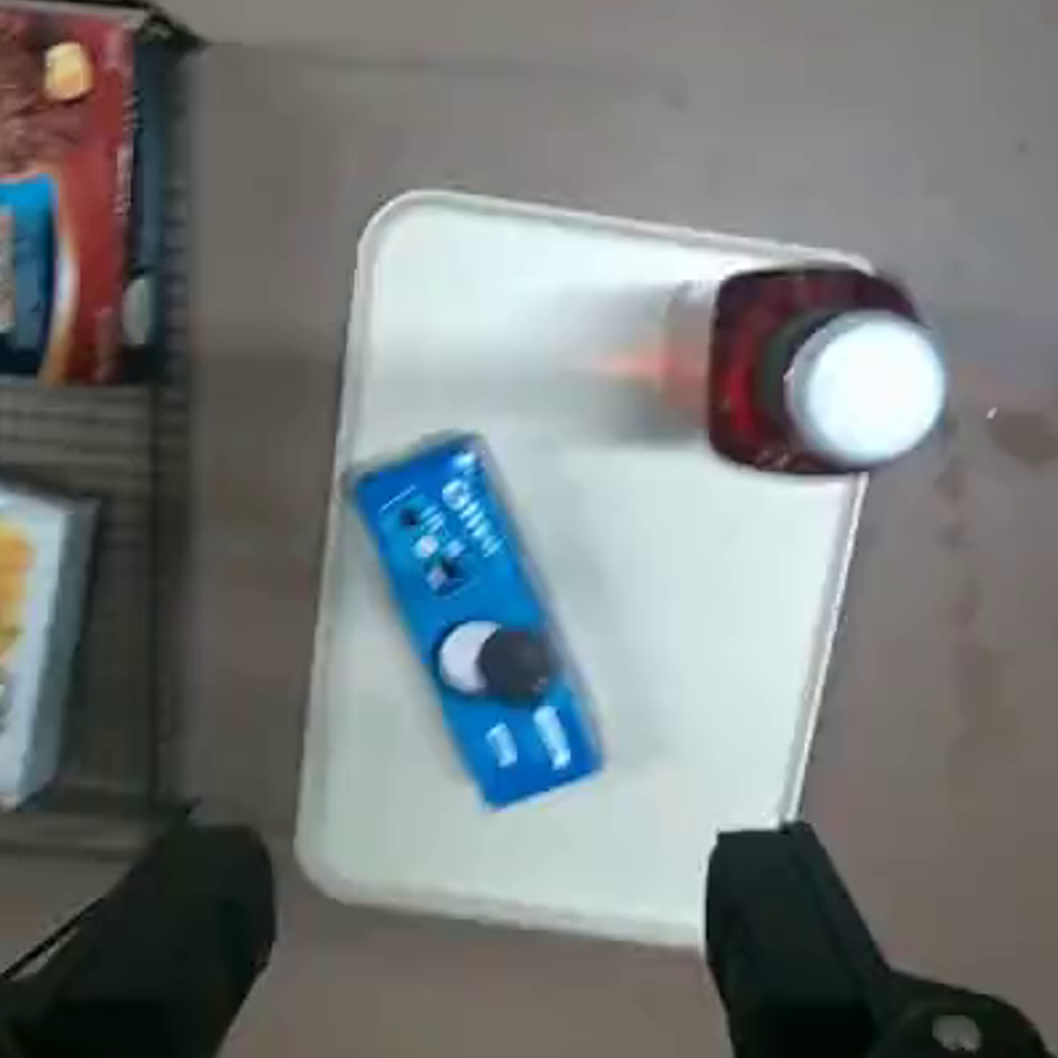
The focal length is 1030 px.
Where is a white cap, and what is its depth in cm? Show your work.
Location: (864, 382)
Opposite edges: (796, 423), (939, 351)
Size in pixels = sqrt((939 - 796)**2 + (423 - 351)**2) = 160 px
Real size ~ 4.2 cm
Distance from the camera = focal length * real size / size in pixels = 1030 * 4.2 / 160 = 27.0 cm
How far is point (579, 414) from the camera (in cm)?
52.5
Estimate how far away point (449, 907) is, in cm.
58.0
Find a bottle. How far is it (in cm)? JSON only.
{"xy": [806, 366], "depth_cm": 28.0}
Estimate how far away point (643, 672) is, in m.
0.55
